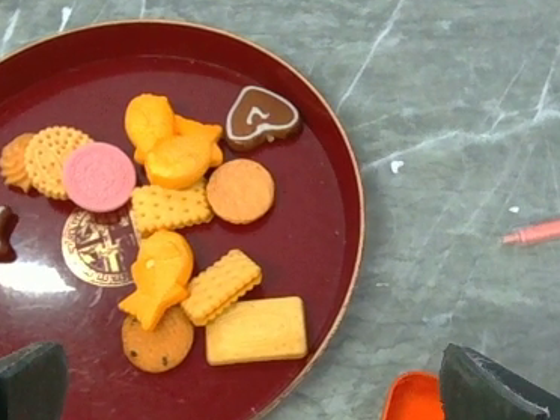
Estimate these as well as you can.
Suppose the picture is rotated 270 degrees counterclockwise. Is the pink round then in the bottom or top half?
top
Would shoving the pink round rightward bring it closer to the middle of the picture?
yes
